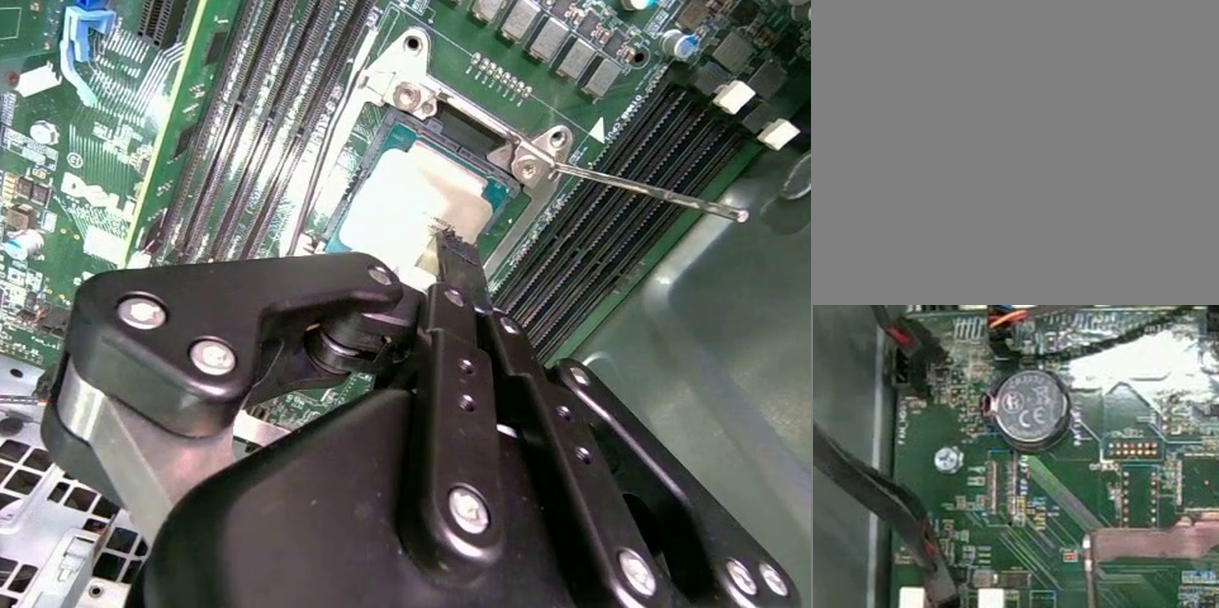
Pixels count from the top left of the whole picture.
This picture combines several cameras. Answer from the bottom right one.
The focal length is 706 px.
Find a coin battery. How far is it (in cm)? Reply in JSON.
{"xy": [1031, 408], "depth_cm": 19.0}
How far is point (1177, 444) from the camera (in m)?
0.192
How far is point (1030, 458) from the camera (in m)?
0.192
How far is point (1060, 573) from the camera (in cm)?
19.2
